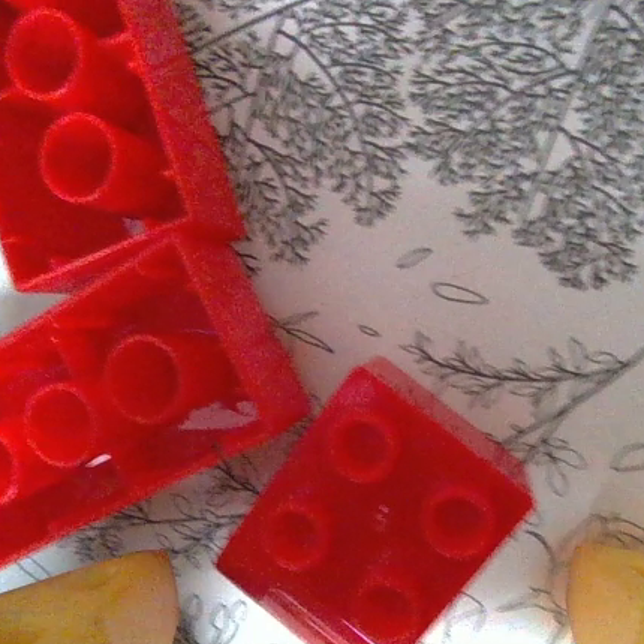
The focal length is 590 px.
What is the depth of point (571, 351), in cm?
9.5
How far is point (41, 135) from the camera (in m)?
0.10
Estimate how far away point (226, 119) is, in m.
0.10
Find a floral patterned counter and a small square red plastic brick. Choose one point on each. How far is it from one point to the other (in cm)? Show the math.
Floral patterned counter: pixel (601, 175), depth ≈ 9.2 cm
Small square red plastic brick: pixel (376, 520), depth ≈ 8.2 cm
Offset in the image plane ≈ 6.3 cm
Depth offset = 9.2 - 8.2 = 1.0 cm
Distance = sqrt(offset in the image plane^2 + depth offset^2) = sqrt(6.3^2 + 1.0^2) = 6.4 cm
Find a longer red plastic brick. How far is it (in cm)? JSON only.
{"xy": [77, 415], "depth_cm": 9.1}
